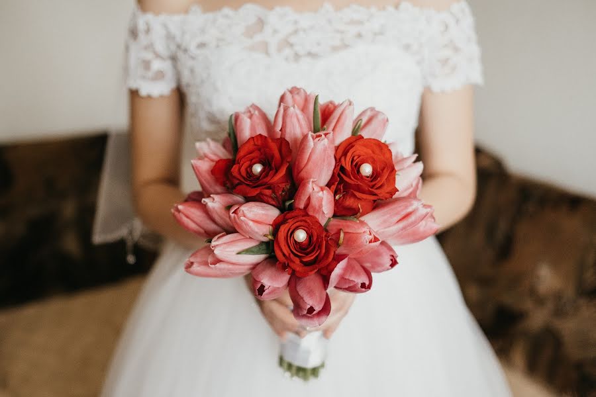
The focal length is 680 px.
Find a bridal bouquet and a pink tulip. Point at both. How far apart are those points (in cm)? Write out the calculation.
Bridal bouquet: at (303, 202), depth: about 64.9 cm
Pink tulip: at (402, 220), depth: about 68.6 cm
Gap across the image: about 10.2 cm
Depth gap = 68.6 - 64.9 = 3.7 cm
Distance = sqrt(gap across the image^2 + depth gap^2) = sqrt(10.2^2 + 3.7^2) = 10.9 cm
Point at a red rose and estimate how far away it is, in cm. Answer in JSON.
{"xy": [361, 175], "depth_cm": 65.6}
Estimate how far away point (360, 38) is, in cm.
94.3
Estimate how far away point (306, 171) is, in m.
0.657
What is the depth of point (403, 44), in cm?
95.2
